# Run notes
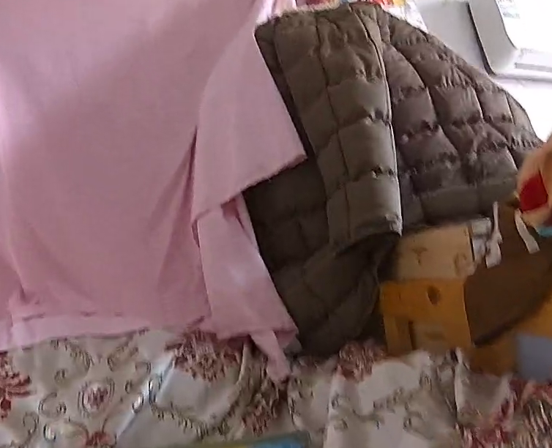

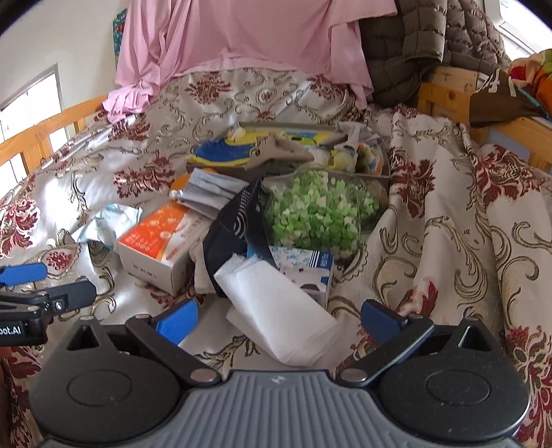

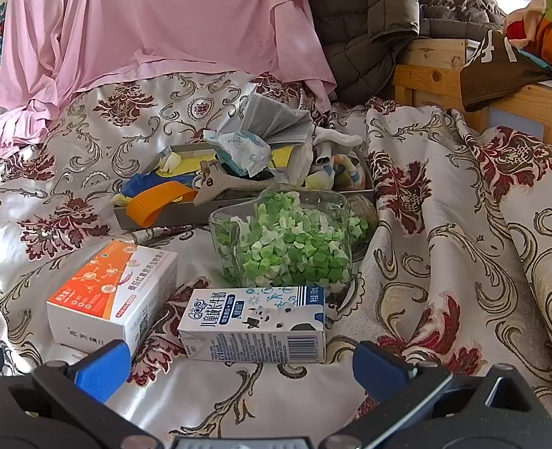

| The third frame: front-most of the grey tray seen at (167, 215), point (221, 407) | point (221, 407) |
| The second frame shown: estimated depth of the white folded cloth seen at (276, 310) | 19 centimeters |
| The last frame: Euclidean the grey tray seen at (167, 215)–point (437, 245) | 31 centimeters |
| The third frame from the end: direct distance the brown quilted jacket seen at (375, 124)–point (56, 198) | 75 centimeters |
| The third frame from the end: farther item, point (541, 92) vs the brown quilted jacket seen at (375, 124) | point (541, 92) |
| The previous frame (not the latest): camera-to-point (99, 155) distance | 42 centimeters |
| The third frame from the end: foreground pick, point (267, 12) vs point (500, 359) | point (500, 359) |
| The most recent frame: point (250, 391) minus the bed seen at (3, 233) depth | -13 centimeters |
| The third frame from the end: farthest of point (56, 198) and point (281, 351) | point (56, 198) |
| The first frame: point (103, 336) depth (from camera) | 90 centimeters |
